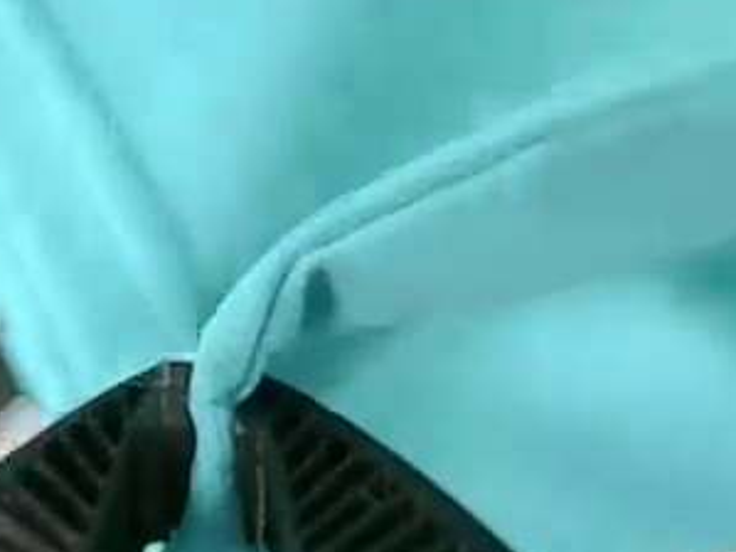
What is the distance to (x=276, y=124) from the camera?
13.0 centimetres

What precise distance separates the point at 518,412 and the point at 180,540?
47mm

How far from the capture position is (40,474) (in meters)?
0.106

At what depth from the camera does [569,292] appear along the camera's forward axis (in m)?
0.145

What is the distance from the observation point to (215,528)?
0.410ft

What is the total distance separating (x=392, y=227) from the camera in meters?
0.132

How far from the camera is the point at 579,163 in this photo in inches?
5.21

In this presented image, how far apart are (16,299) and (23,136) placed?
0.020m

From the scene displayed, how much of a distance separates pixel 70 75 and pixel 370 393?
54 millimetres

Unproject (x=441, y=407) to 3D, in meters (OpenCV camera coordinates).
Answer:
(0.009, 0.017, 0.146)

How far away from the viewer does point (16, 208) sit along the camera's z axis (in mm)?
131

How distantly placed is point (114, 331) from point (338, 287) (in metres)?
0.028

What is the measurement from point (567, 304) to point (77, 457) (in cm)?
6.6

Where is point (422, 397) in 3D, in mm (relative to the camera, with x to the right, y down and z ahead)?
(7, 15, 145)

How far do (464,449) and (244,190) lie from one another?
45mm

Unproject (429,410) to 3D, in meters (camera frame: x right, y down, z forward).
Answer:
(0.008, 0.017, 0.146)

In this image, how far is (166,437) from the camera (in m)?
0.118

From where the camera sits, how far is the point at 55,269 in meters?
0.132
